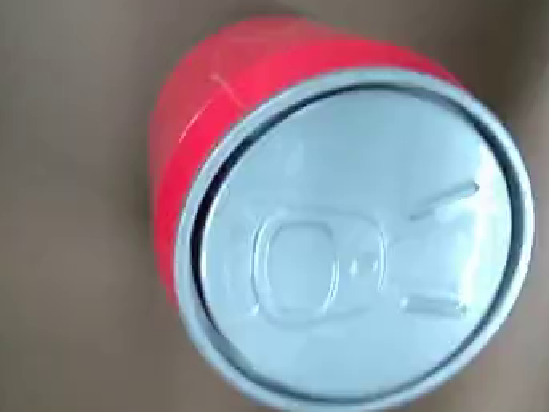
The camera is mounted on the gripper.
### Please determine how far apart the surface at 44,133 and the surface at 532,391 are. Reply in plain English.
Straight-line distance, the surface at 44,133 to the surface at 532,391: 0.496 metres.

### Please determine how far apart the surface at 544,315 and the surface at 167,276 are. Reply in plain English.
Straight-line distance, the surface at 544,315 to the surface at 167,276: 0.418 metres.

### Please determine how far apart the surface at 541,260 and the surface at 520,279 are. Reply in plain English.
Straight-line distance, the surface at 541,260 to the surface at 520,279: 0.273 metres.

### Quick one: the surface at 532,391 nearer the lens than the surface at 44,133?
No

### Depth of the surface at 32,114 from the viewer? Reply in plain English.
The picture puts the surface at 32,114 at a depth of 0.434 metres.

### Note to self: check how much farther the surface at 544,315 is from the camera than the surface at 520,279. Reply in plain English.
Depth-wise, the surface at 544,315 exceeds the surface at 520,279 by 0.265 metres.

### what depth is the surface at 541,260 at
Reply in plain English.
Looking through the camera, the surface at 541,260 is about 0.540 metres away.

